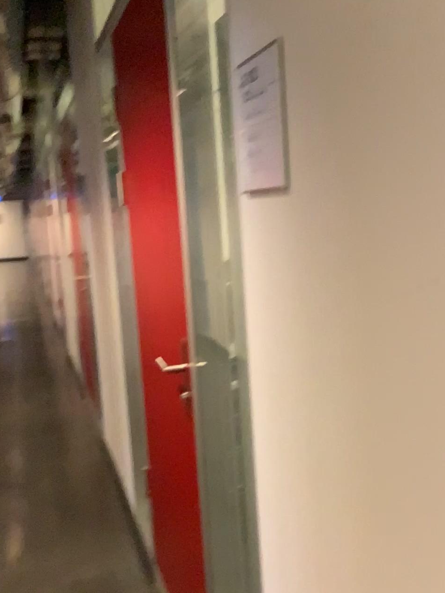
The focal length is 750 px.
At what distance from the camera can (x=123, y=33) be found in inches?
95.8

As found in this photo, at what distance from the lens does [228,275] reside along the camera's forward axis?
72.1 inches

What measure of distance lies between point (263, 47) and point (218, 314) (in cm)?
81

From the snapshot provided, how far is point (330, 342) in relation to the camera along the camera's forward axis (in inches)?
40.1

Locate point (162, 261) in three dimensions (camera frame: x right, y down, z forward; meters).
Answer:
(-0.18, -0.10, 2.21)

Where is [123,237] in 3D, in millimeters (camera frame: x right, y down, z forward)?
(-411, -245, 3118)

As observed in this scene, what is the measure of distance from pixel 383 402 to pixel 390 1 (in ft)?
1.44

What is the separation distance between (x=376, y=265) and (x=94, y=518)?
313cm

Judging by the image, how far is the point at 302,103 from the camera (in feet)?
3.41

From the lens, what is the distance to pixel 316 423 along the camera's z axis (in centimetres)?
110

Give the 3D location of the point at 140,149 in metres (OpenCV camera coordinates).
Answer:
(-0.26, -0.47, 2.40)

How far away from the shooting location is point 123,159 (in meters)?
2.73

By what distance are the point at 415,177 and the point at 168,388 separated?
1592mm

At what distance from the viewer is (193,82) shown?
178cm

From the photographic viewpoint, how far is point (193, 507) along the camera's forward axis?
6.89ft

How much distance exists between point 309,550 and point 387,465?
0.35m

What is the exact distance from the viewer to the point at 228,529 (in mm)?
1919

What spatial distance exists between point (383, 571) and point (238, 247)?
0.93 meters
